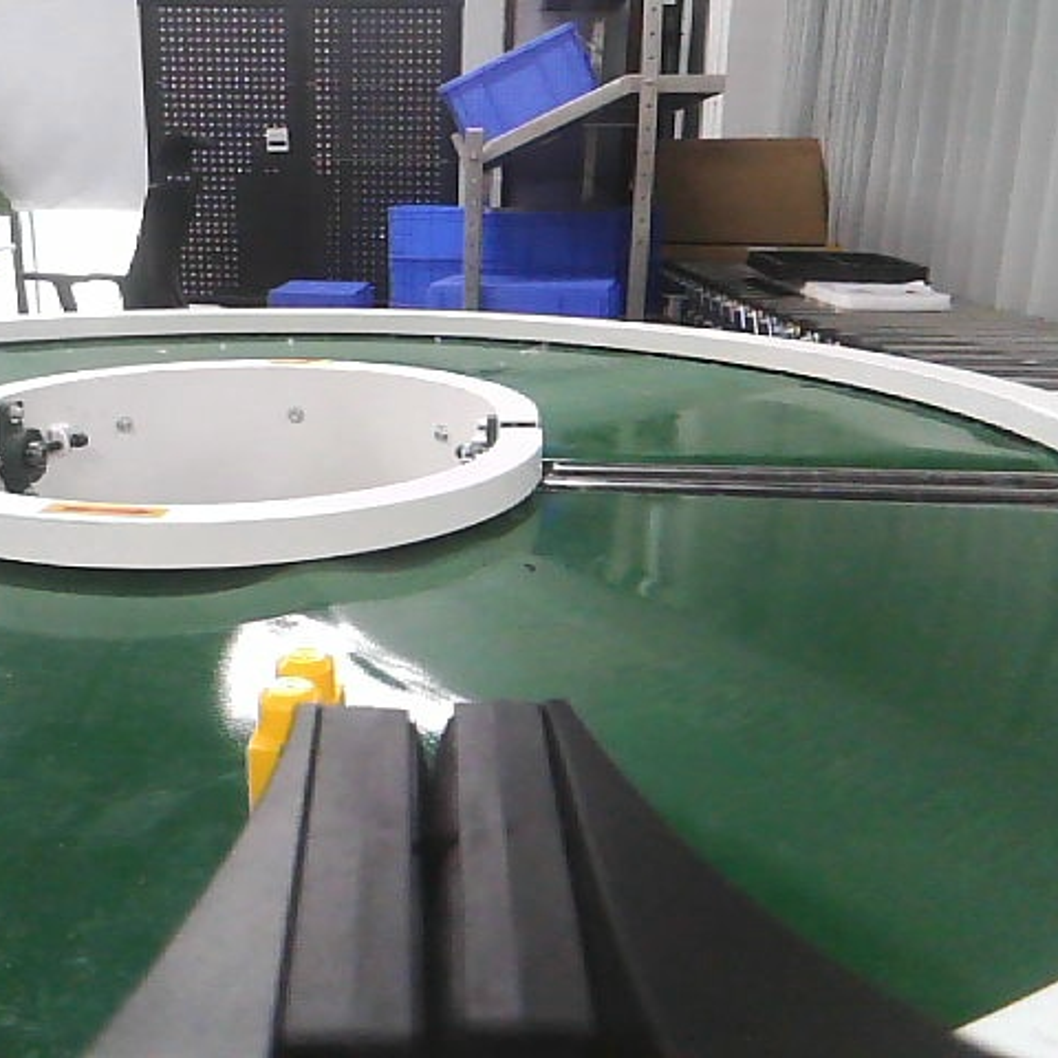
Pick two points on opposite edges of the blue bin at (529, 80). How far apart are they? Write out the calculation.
Real span: about 35.3 cm
Endpoints: (454, 118), (586, 52)
Apparent span = sqrt((586 - 454)^2 + (118 - 52)^2) = 148 px
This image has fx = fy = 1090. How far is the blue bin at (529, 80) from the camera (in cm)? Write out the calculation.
Distance from the camera = focal length * real span / apparent span = 1090 * 35.3 / 148 = 260.0 cm
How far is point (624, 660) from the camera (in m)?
0.588
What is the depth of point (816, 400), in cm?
129.9
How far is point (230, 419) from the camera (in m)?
1.300
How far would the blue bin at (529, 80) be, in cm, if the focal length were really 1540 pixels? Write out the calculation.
Distance from the camera = focal length * real span / apparent span = 1540 * 35.3 / 148 = 367.3 cm
